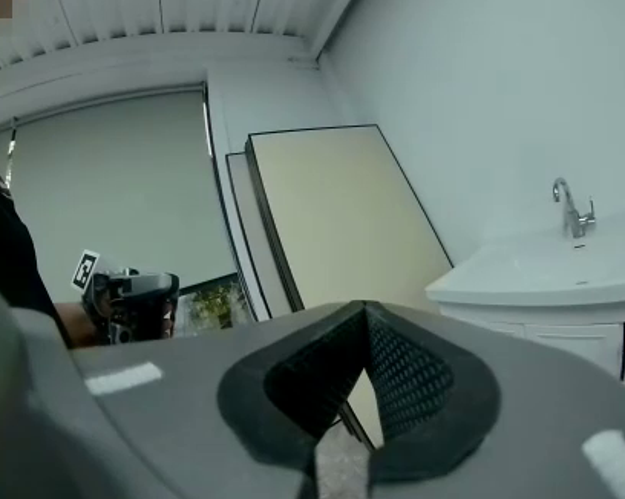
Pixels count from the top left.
depth from camera for point (432, 185)
Use cm. A rough figure will do.
124cm
What's the camera's distance to point (222, 54)? Use cm. A rough figure will do.
149cm
Estimate how far from the lens point (467, 35) is. Use cm. A rough figure will do.
65cm
